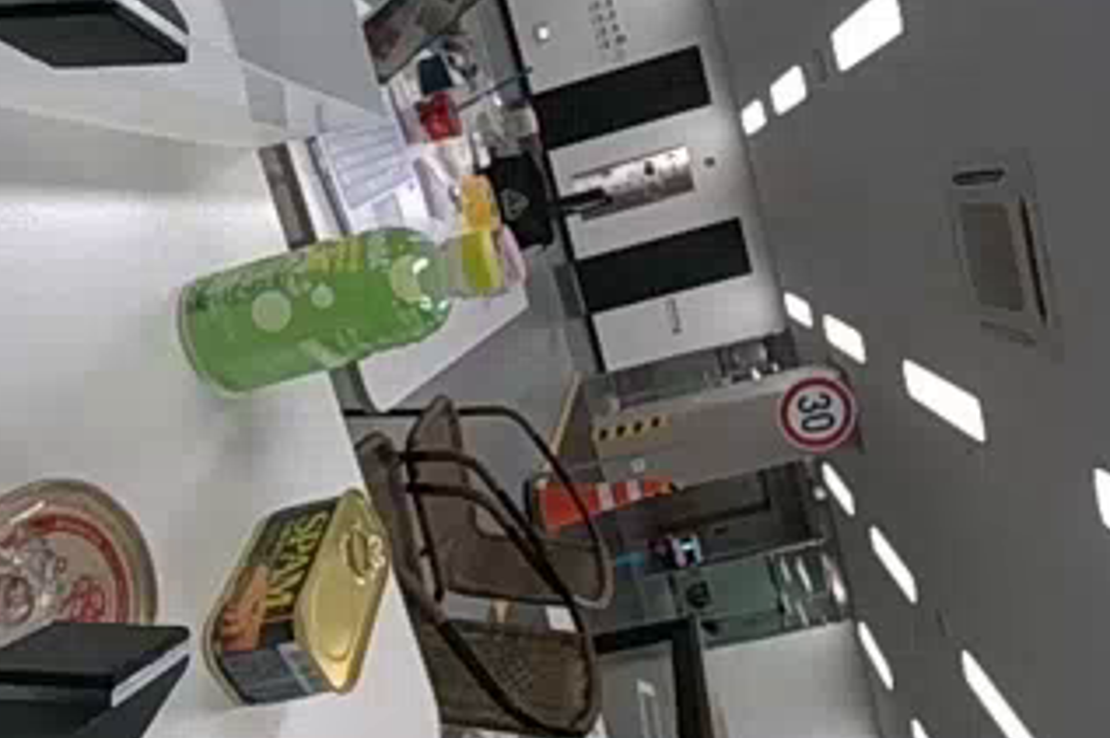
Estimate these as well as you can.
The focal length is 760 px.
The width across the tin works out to 0.071 metres.
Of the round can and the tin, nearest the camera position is the round can.
